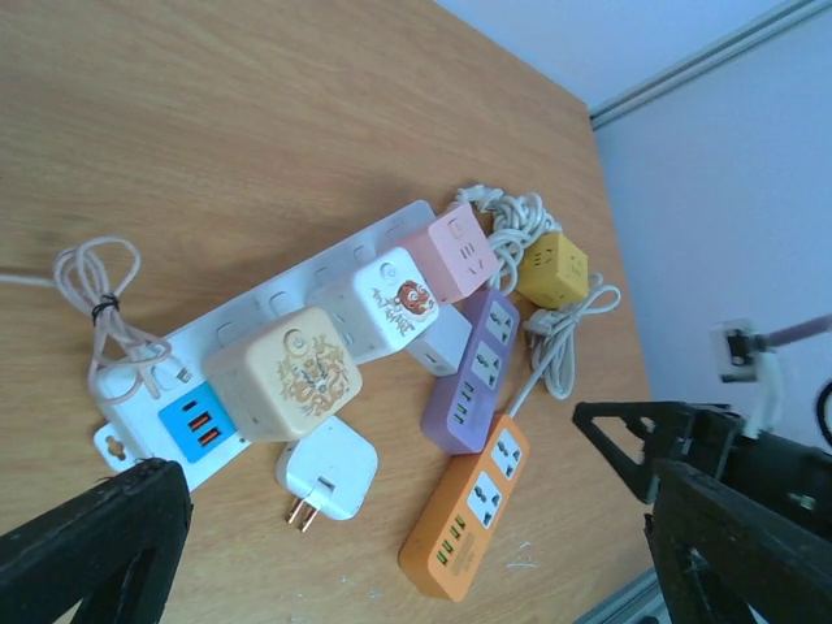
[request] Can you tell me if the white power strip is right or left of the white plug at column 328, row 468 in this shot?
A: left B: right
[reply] A
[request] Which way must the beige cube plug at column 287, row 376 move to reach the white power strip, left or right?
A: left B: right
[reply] A
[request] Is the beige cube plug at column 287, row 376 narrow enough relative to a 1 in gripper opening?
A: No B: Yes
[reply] A
